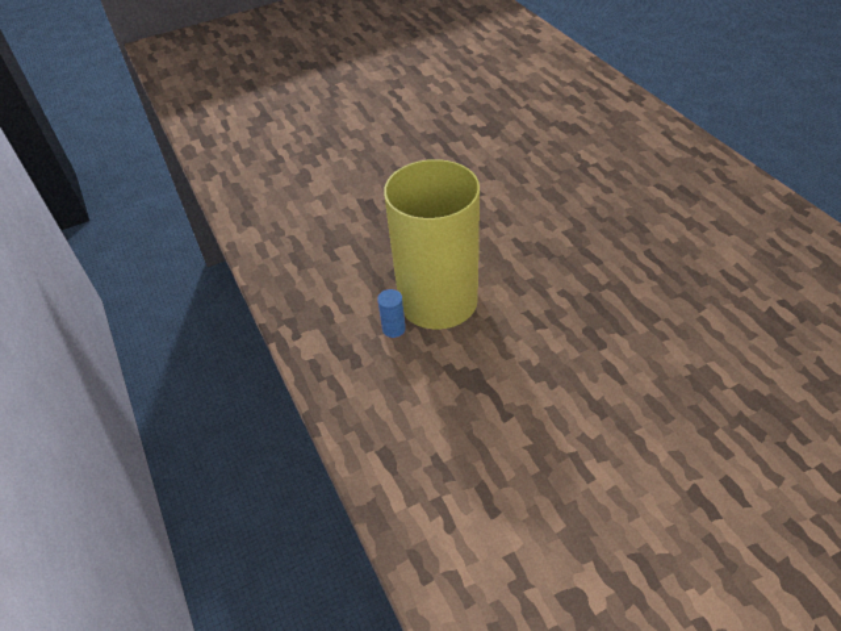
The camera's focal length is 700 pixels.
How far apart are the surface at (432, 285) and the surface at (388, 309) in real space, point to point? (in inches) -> approximately 2.4 inches
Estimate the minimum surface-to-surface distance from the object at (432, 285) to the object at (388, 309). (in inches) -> approximately 0.3 inches
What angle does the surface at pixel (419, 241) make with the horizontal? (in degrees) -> approximately 90 deg
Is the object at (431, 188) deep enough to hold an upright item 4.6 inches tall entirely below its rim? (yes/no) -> yes
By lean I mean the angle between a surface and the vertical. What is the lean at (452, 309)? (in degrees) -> approximately 1 deg
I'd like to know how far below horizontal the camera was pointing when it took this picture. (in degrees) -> approximately 48 deg
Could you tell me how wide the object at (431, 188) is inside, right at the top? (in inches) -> approximately 4.0 inches
